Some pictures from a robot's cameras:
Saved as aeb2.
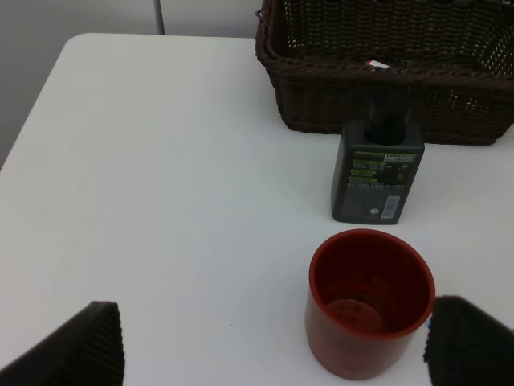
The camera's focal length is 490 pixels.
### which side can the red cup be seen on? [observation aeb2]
right

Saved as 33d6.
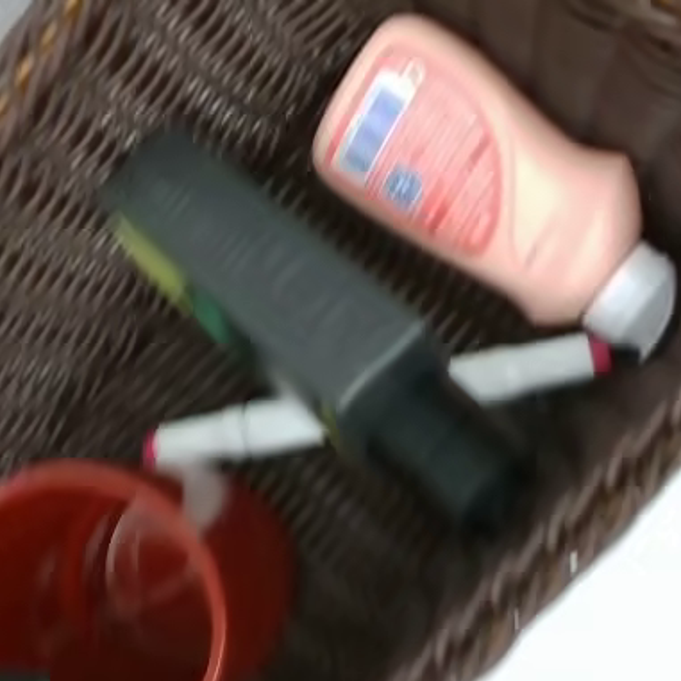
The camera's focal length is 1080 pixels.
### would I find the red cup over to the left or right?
left

